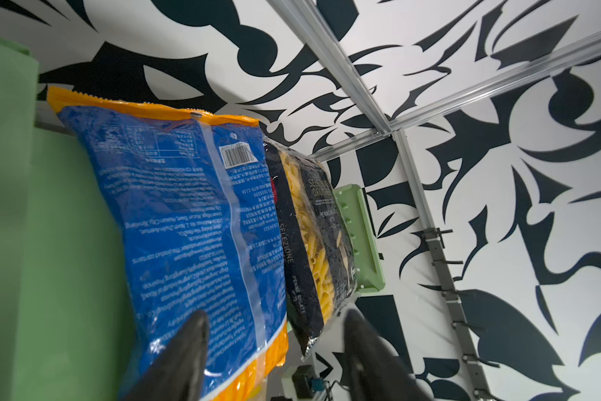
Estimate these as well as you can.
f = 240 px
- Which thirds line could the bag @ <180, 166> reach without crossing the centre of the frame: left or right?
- Left
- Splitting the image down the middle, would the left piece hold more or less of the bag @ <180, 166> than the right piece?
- More
